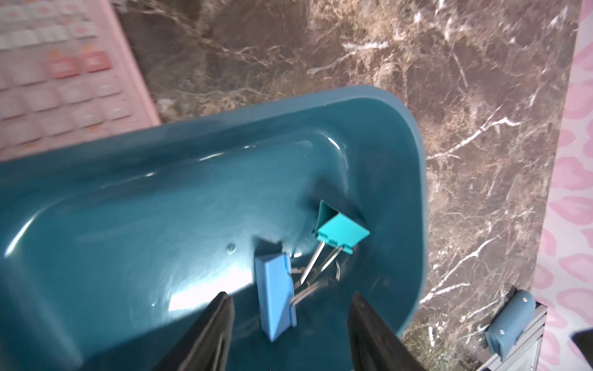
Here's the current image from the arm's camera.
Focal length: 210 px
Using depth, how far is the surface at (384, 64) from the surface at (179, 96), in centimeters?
I'd say 16.4 cm.

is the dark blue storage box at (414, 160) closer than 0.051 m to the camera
no

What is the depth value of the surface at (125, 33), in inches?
Looks like 4.4 in.

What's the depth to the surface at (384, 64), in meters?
That's 0.178 m.

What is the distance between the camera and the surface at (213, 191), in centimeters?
Around 14.1 cm.

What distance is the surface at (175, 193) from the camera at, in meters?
The surface at (175, 193) sits about 0.131 m away.

